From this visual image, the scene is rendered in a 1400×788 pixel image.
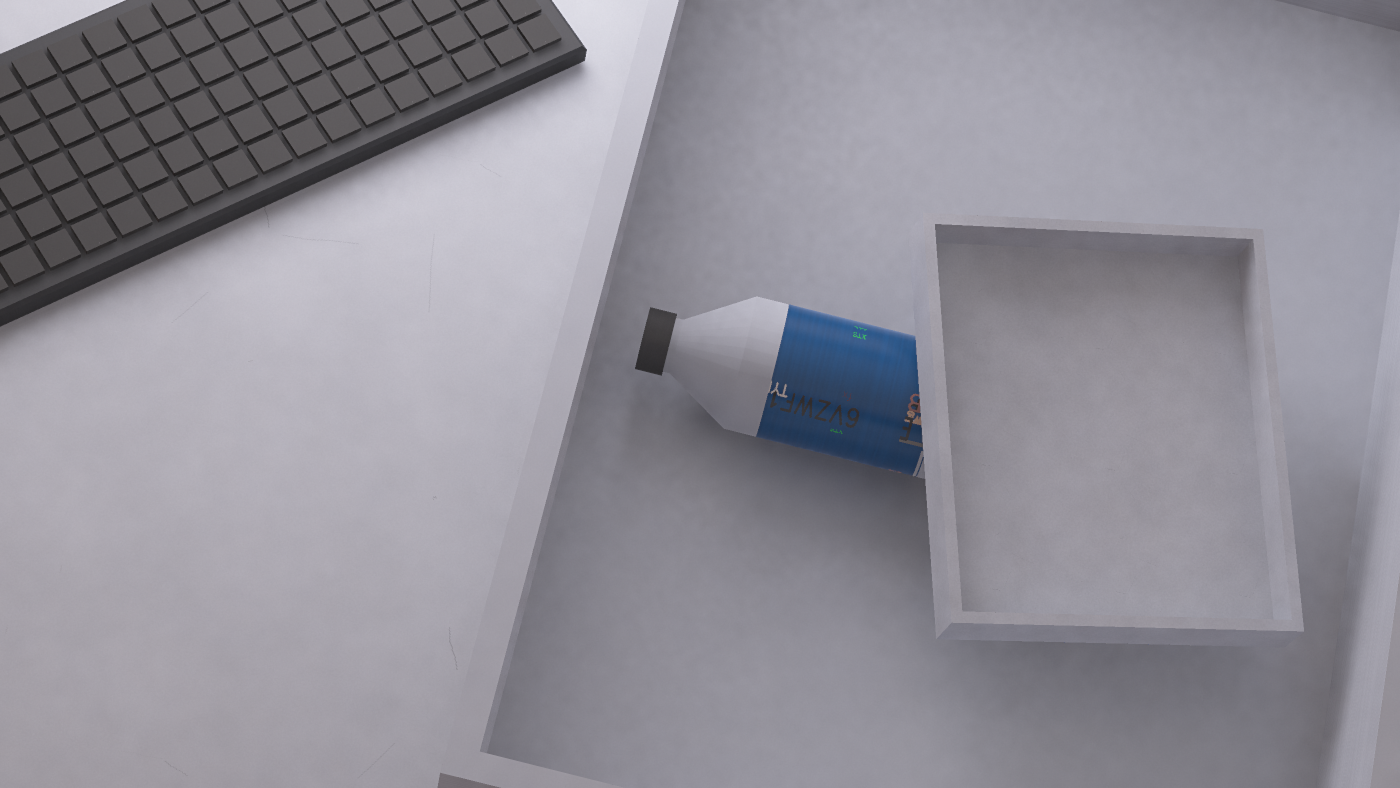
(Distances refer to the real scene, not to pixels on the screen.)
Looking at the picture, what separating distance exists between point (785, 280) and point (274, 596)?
0.301m

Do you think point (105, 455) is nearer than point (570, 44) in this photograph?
Yes

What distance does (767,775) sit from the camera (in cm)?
182.4

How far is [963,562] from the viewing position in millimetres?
1828

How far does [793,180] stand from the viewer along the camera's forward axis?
198.4 centimetres

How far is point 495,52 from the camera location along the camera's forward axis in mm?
1982

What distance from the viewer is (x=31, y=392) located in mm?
1876

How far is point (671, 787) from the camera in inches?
71.48

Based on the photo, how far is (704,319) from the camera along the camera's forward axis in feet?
6.170

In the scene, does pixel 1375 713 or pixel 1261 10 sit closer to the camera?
pixel 1375 713

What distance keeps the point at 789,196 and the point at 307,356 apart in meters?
0.254

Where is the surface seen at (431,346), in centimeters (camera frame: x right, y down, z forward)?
(-12.7, -2.3, 191.5)

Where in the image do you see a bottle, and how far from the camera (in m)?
(797, 378), 1.860 m

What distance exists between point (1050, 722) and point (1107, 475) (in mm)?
117

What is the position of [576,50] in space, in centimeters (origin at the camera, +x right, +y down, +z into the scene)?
(-6.1, -17.0, 199.3)

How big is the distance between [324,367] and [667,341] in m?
0.164

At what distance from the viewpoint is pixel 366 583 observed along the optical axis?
72.81 inches
